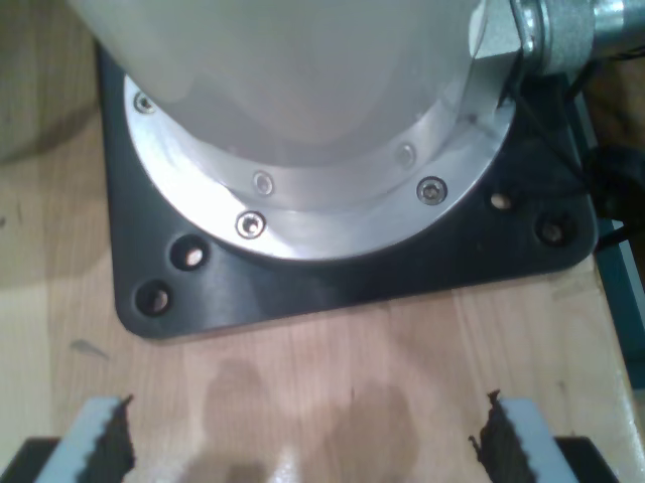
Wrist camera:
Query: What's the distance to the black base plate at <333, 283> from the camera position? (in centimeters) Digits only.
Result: 18.7
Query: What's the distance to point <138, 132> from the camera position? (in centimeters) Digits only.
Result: 19.2
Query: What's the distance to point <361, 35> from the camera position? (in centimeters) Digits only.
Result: 10.7
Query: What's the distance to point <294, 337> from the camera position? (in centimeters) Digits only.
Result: 18.8
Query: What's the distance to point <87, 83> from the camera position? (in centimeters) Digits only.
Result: 21.8
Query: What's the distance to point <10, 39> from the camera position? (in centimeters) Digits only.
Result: 22.6
